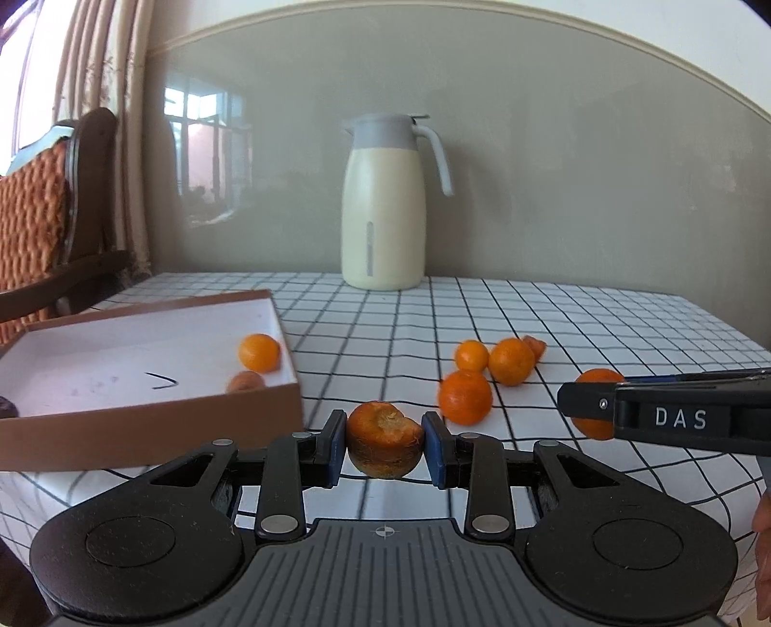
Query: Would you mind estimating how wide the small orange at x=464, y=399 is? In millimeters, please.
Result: Maybe 38 mm.
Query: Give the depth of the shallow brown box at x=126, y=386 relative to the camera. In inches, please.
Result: It's 10.4 in away.
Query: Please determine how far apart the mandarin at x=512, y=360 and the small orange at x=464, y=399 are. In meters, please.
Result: Roughly 0.072 m.
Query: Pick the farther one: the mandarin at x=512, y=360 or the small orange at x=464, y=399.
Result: Farther: the mandarin
